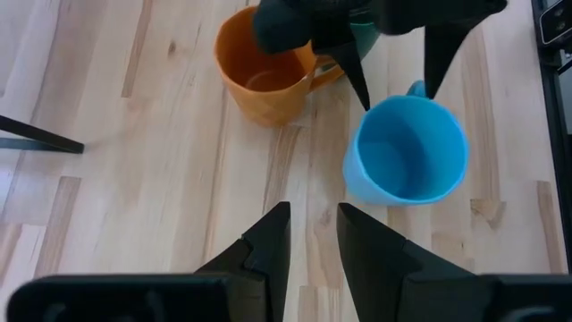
Along the optical axis, what's the offset from the surface at (273, 308) to the surface at (139, 53)?

It's 27.4 centimetres farther away.

Depth to the surface at (90, 240), please.

The surface at (90, 240) sits about 29.2 centimetres away.

I need the actual distance from the surface at (139, 53) to the orange mug at (264, 76), not the on-screen one.

That's roughly 15.3 centimetres.

So how far away from us is the orange mug at (264, 76) in this picture?

Maybe 33.0 centimetres.

How far off is the surface at (113, 46) from whoever took this picture?

Maybe 34.3 centimetres.

Give the depth of the surface at (404, 182) relative to the camera.

The surface at (404, 182) sits about 29.7 centimetres away.

Let me know the depth of the surface at (109, 76).

It's about 33.4 centimetres away.

What depth does the camera see the surface at (295, 210) at?

The camera is 30.4 centimetres from the surface at (295, 210).

